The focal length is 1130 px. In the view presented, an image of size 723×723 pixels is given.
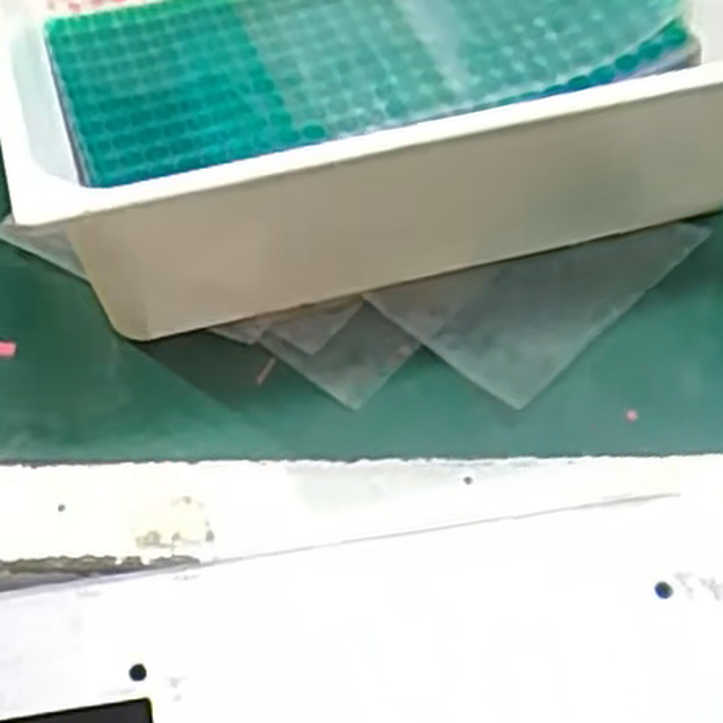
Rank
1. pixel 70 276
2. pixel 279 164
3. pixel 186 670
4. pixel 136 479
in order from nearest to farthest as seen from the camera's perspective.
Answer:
pixel 186 670 → pixel 279 164 → pixel 136 479 → pixel 70 276

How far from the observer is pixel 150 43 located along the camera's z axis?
57.9cm

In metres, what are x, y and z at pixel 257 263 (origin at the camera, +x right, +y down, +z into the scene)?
(-0.042, -0.039, 0.450)

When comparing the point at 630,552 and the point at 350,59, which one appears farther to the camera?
the point at 350,59

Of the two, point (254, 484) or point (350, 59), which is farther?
point (350, 59)

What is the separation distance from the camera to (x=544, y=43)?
0.605m

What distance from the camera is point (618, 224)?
20.71 inches

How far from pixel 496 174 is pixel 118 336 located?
184 mm

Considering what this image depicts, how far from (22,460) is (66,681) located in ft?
0.624

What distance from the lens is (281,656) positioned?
11.59 inches

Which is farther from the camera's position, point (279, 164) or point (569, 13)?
point (569, 13)

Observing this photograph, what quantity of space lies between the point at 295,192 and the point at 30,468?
16.1cm

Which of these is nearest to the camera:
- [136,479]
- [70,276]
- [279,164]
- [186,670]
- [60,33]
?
[186,670]

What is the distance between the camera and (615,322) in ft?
1.672

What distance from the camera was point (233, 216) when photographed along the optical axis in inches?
16.36

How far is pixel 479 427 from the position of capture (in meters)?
0.475

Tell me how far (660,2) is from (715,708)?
39.8 cm

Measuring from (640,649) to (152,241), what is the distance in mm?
225

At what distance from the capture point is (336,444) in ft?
1.542

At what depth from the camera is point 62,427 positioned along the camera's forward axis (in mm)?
474

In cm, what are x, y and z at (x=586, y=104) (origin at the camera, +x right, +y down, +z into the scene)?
(8.4, -9.6, 42.9)

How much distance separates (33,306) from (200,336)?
0.081 meters

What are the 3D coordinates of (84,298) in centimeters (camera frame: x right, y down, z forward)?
(-13.0, -3.0, 52.0)
